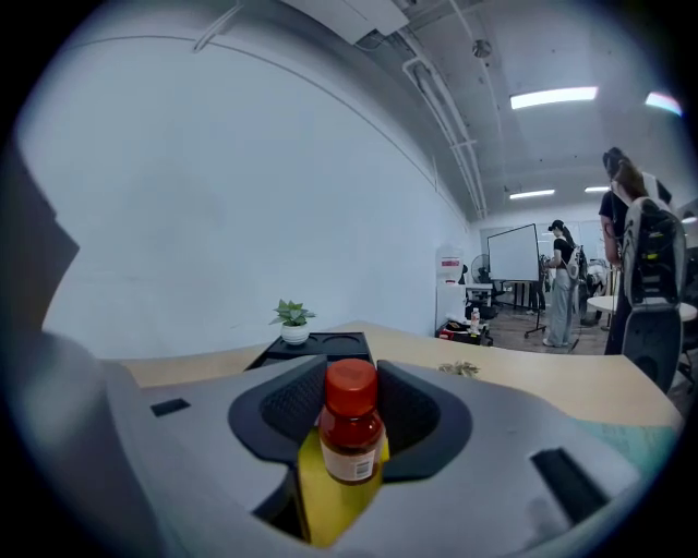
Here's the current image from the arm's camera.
Query: Looking at this photo, what's the depth of the small bottle at [349, 420]?
Result: ~8.9 centimetres
Query: how far apart the spot at [481, 215] and the spot at [428, 155]
Result: ~328.8 centimetres
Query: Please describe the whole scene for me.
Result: A gripper is in the foreground with a small reddish-brown bottle between its dark jaws, above a table with a wooden-looking top. A small potted plant sits near a large pale wall on the left. On the right, people stand in a room with a board on a stand and lights on the ceiling.
Query: how far is it the small bottle at [349, 420] to the spot at [406, 254]
Result: ~130.1 centimetres
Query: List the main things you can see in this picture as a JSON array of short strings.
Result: ["bottle with a red cap", "gripper jaws", "potted plant", "black tray or box", "table", "whiteboard on a stand", "people", "ceiling lights", "fan", "pipes"]
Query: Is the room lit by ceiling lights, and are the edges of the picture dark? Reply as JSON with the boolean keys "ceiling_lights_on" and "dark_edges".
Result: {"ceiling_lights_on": true, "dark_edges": true}
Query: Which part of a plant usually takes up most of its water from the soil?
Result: The roots usually take up most of a plant's water from the soil.
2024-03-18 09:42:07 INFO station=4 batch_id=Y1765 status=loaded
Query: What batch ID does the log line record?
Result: The batch ID in the log line is Y1765.
Query: Out of the spot at [481, 215] and the spot at [406, 254], which is closer in?
Result: The spot at [406, 254]
